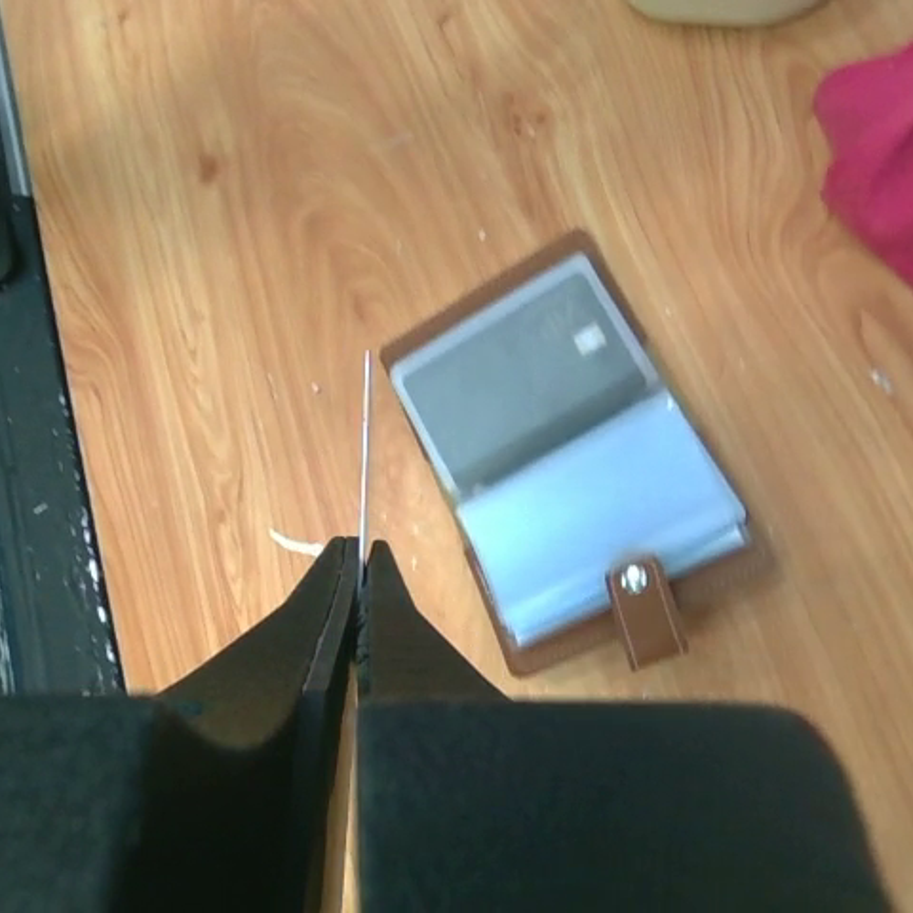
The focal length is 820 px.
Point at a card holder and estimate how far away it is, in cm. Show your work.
Pixel: (491, 447)
Edge pixels: (459, 300), (670, 657)
Size in the image = √((670 - 459)² + (657 - 300)²) = 415 px
True size ≈ 16.8 cm
Depth = focal length × true size / size in the image = 820 × 16.8 / 415 = 33.2 cm
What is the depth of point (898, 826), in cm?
26.9
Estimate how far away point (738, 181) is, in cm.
32.6
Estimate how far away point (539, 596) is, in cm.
30.5
